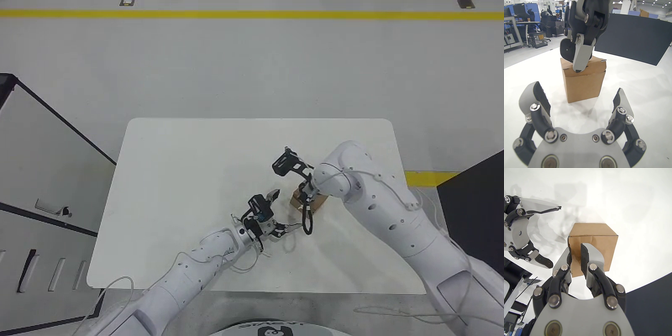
Of the pair the spot at pixel (548,72) and the small brown carton located at (583,83), the one farther out is the spot at pixel (548,72).
Of the pair the spot at pixel (505,153) and the spot at pixel (616,15), the one farther out is the spot at pixel (616,15).
Of the pair the spot at pixel (662,85) and the spot at pixel (573,112), the one farther out is the spot at pixel (662,85).
Of the pair the spot at pixel (515,17) and the spot at pixel (581,121), the one farther out is the spot at pixel (515,17).
